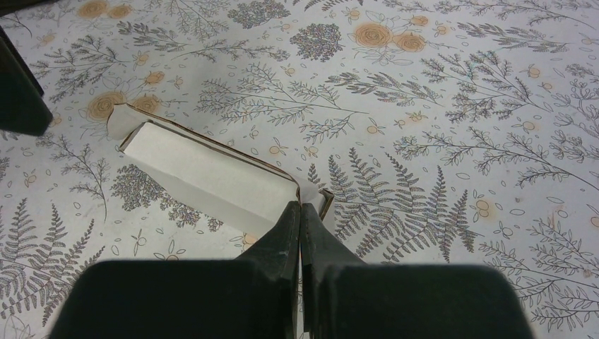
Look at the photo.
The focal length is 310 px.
Of the point at [508, 153] and the point at [496, 53], the camera is farther from the point at [496, 53].
The point at [435, 147] has a depth from the camera of 26 cm.
Measured from the camera, the point at [305, 111] is 29 cm away.
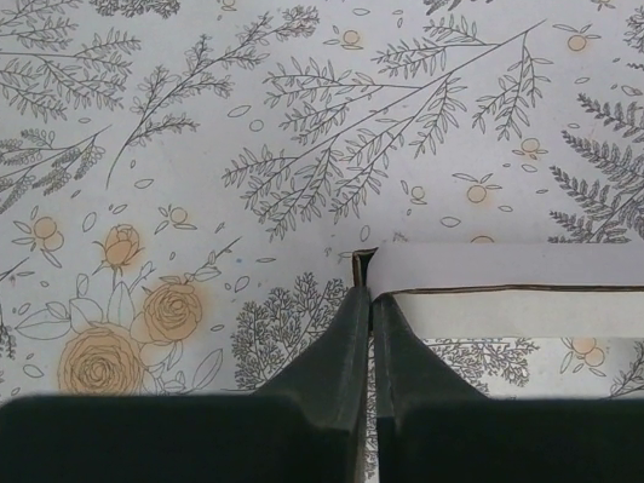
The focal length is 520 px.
Of the point at [331, 13] and the point at [530, 340], the camera is farther from the point at [331, 13].
The point at [345, 143] has a depth from the camera of 24 cm.
Measured from the camera, the point at [115, 75] is 27 cm away.
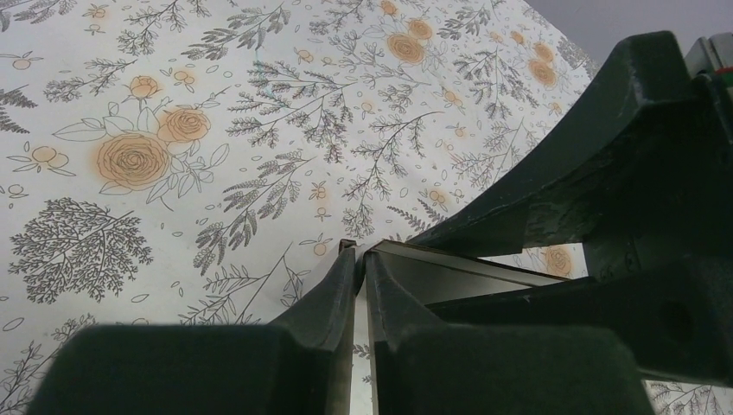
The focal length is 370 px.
Of the point at [36, 181] and the point at [270, 123], the camera is farther from the point at [270, 123].
The point at [704, 147] has a depth from the camera of 8 cm.
Measured from the camera, the point at [108, 195] is 21 cm away.
